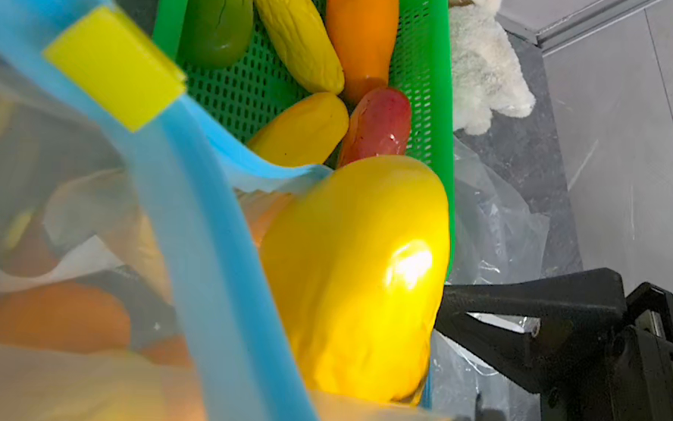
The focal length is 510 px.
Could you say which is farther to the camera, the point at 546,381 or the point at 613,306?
the point at 546,381

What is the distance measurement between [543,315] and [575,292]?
15 millimetres

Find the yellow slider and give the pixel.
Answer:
[114, 68]

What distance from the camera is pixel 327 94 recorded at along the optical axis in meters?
0.470

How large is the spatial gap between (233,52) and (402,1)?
0.724 ft

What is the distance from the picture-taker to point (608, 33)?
803 mm

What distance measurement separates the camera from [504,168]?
70.4cm

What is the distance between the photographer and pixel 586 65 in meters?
0.839

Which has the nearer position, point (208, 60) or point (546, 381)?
point (546, 381)

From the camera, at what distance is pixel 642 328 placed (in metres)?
0.162

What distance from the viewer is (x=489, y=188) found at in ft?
1.682

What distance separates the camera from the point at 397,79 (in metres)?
0.546

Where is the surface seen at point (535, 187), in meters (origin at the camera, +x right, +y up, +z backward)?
(0.309, 0.032, -0.748)

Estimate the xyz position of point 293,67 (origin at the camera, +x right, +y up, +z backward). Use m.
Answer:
(-0.035, 0.123, -0.484)

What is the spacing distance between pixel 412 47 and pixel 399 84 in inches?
1.63

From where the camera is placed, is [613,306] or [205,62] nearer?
[613,306]

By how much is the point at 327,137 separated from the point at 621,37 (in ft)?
2.104

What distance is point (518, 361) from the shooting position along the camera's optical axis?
20.3 centimetres
